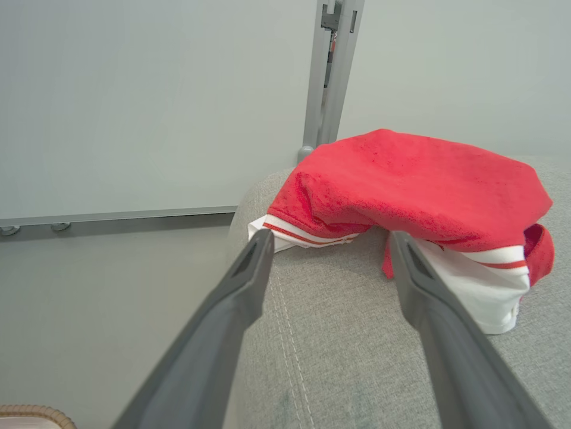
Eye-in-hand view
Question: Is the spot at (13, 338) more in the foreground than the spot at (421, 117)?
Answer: Yes

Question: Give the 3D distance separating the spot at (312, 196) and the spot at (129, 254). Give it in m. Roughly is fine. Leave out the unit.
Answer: 0.61

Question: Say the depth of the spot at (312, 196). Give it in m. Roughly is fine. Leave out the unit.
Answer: 0.22

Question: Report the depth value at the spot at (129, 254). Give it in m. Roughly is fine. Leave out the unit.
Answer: 0.70

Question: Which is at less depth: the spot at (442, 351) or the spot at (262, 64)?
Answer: spot at (442, 351)

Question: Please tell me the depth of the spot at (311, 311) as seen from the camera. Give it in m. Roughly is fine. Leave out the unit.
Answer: 0.23

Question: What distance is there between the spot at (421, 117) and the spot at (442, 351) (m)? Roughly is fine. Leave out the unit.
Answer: 0.69

